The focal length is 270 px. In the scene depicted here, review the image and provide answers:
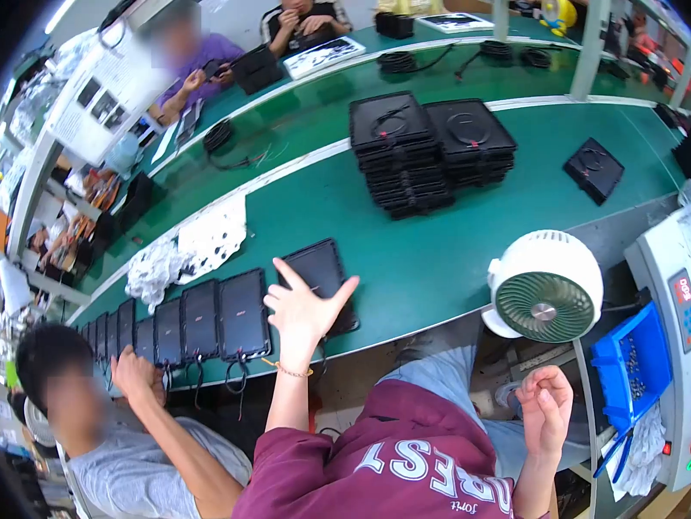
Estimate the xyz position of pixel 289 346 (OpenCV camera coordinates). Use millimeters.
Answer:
(-76, 113, 331)

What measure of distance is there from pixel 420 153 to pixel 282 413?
0.413 m

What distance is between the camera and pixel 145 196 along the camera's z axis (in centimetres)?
84.4

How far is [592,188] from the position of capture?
35.2cm

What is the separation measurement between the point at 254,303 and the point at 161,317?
320 millimetres

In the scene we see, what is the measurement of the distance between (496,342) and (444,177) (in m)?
0.915

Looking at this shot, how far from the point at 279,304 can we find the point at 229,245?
0.804 feet

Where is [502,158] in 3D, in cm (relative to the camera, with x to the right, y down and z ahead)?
(23.4, -15.8, 33.2)

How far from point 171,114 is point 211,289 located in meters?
1.216

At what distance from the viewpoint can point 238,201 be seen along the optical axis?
0.595 meters

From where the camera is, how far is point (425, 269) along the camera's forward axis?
0.419m

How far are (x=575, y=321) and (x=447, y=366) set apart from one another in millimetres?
325

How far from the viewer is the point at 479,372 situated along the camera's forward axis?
98.6 cm

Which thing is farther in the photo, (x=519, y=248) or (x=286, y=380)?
(x=286, y=380)

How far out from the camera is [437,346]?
538mm

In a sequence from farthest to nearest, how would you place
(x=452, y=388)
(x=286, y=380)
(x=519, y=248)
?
(x=452, y=388)
(x=286, y=380)
(x=519, y=248)

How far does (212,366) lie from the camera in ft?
1.476

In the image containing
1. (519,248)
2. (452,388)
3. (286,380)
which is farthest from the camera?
(452,388)

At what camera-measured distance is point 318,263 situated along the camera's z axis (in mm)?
461

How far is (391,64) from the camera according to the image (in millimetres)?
665

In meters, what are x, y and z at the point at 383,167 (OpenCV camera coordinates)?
(0.055, -0.139, 0.379)
